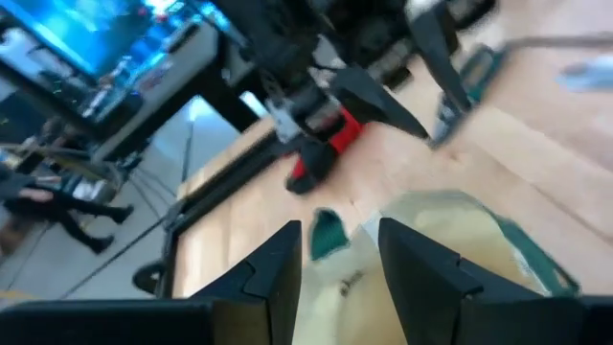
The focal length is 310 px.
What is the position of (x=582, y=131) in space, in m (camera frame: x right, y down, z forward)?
(0.251, -0.040, 0.281)

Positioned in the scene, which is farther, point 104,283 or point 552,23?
point 104,283

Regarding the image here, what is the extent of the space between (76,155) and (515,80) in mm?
4604

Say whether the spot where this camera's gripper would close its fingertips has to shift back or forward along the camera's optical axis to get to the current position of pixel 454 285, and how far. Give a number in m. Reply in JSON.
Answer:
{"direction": "back", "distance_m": 0.048}

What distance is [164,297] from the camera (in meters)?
0.489

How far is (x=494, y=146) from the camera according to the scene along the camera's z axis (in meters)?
0.324

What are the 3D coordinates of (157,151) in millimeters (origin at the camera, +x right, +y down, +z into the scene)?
(-1925, -300, 3925)

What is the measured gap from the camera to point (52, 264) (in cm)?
368.1

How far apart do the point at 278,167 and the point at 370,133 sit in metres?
0.175

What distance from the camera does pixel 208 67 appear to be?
767mm

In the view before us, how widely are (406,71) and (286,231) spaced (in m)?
0.222

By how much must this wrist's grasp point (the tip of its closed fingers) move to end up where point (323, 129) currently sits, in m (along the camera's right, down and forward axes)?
(0.003, -0.060, 0.171)

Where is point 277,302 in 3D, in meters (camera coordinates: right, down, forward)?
(-0.007, 0.027, 0.066)

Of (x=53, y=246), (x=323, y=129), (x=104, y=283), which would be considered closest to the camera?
(x=323, y=129)

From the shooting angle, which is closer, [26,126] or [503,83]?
[503,83]

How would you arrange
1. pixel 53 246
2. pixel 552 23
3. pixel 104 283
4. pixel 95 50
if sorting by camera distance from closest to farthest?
1. pixel 552 23
2. pixel 95 50
3. pixel 104 283
4. pixel 53 246

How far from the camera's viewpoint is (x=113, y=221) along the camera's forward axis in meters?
3.373

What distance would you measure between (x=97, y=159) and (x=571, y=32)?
39.62 inches

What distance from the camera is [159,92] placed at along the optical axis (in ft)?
2.729

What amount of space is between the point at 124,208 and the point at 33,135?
58.02 inches

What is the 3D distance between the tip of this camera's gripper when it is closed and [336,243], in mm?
76

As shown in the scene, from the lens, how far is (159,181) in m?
3.279

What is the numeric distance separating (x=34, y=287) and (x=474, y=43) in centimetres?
484.3

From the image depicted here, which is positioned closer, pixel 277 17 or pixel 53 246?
pixel 277 17

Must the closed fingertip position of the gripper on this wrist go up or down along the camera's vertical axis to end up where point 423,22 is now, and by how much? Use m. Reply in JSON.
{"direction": "up", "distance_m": 0.125}

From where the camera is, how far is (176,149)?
140.48 inches

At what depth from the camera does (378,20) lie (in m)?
0.238
